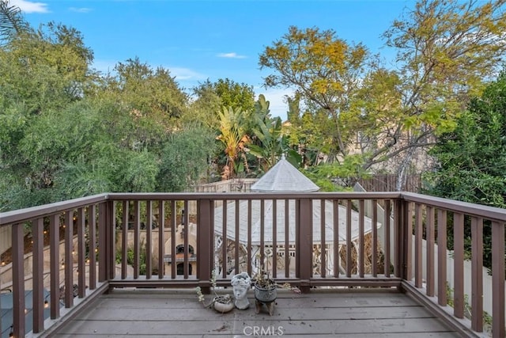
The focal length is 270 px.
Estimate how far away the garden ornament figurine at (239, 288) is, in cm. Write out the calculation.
Opposite edges: (239, 273), (246, 309)
True size ≈ 27.4 cm
Size in pixels = √((246 - 239)² + (309 - 273)²) = 37 px
Depth = focal length × true size / size in pixels = 270 × 27.4 / 37 = 199.9 cm
